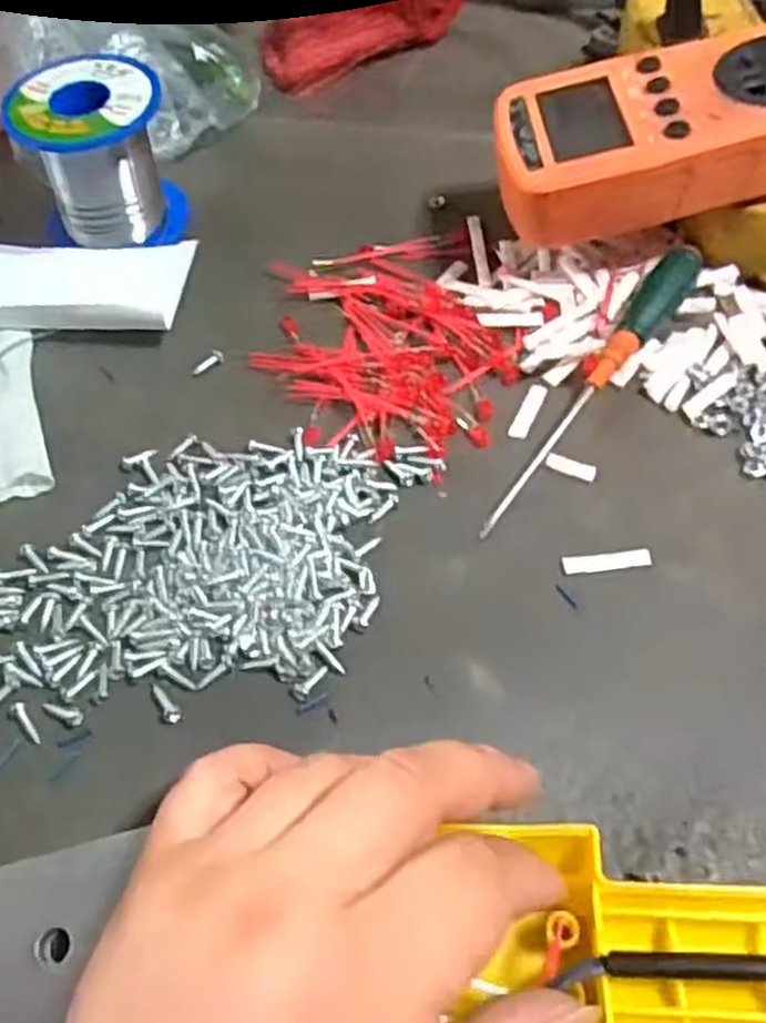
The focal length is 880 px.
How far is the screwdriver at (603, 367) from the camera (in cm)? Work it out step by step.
Opposite edges: (692, 247), (483, 539)
Physical span parallel to the image plane ≈ 13.3 cm
Span in the image = √((692 − 483)² + (539 − 247)²) = 359 px
Distance from the camera = focal length × physical span ÷ span in the image = 880 × 13.3 ÷ 359 = 32.6 cm
